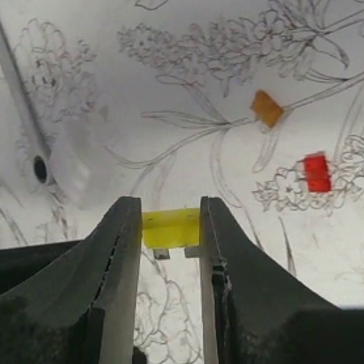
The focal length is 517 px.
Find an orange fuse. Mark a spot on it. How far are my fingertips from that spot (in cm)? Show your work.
Where the fingertips would meet: at (155, 210), depth ≈ 14.9 cm
Orange fuse: at (267, 109), depth ≈ 28.5 cm
Forward = object depth - fingertip depth = 28.5 - 14.9 = 13.6 cm
Right of the fingertips ≈ 5.7 cm
Down from the fingertips ≈ -4.0 cm
Distance = sqrt(forward^2 + right^2 + down^2) = sqrt(13.6^2 + 5.7^2 + (-4.0)^2) = 15.3 cm
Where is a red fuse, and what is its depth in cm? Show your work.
Position in the image: (316, 173)
Edge pixels: (313, 153), (321, 193)
Size in the image = sqrt((321 - 313)^2 + (193 - 153)^2) = 41 px
True size ≈ 2.1 cm
Distance = focal length * true size / size in the image = 517 * 2.1 / 41 = 26.5 cm
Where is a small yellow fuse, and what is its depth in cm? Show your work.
Position in the image: (174, 228)
Edge pixels: (169, 211), (172, 247)
Size in the image = sqrt((172 - 169)^2 + (247 - 211)^2) = 36 px
True size ≈ 1.1 cm
Distance = focal length * true size / size in the image = 517 * 1.1 / 36 = 15.8 cm
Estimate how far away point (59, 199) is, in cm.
48.4
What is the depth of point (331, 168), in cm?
26.4
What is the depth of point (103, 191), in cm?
42.4
